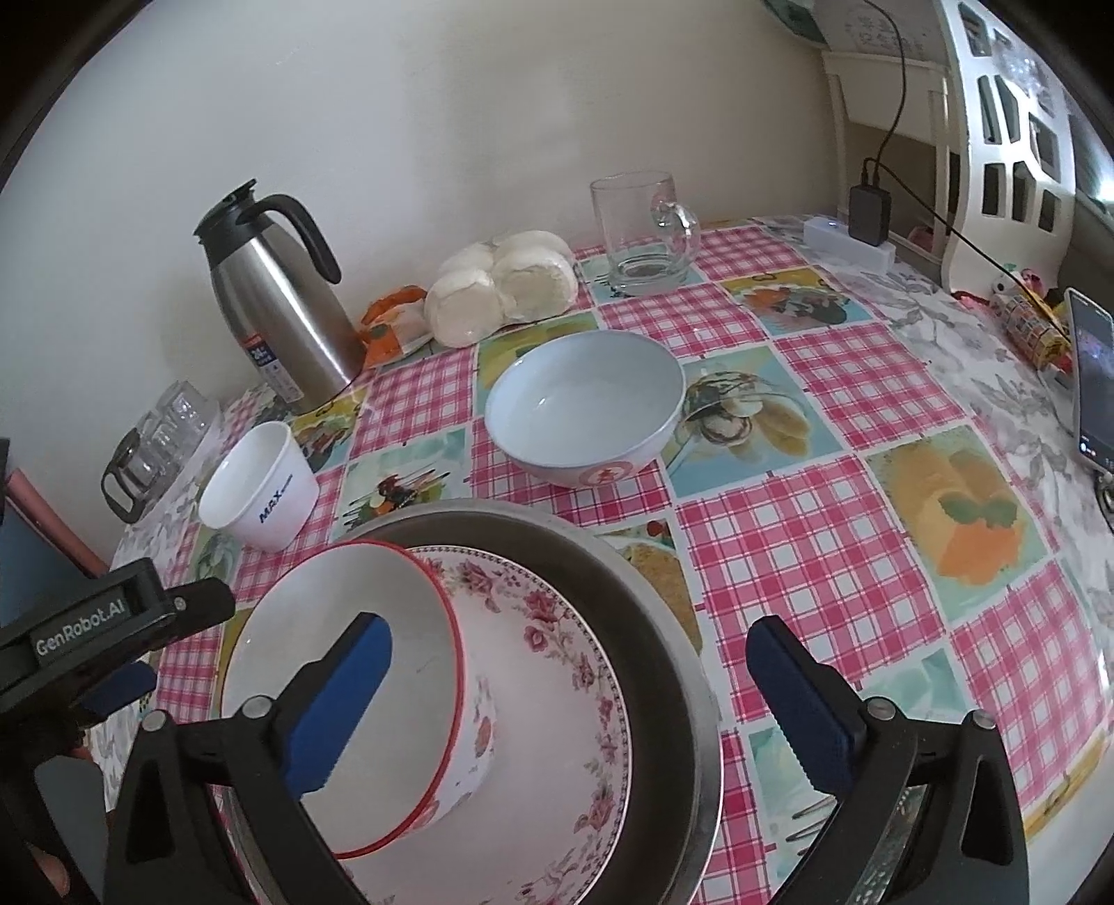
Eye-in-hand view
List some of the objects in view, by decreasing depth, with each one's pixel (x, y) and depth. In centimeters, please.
- orange plastic package: [395, 326], 40.5 cm
- white power strip: [824, 234], 36.7 cm
- clear glass mug: [651, 240], 34.8 cm
- black power adapter: [869, 205], 29.1 cm
- white plastic cup: [265, 489], 26.2 cm
- floral plate: [546, 820], 12.2 cm
- round metal tray: [661, 853], 9.1 cm

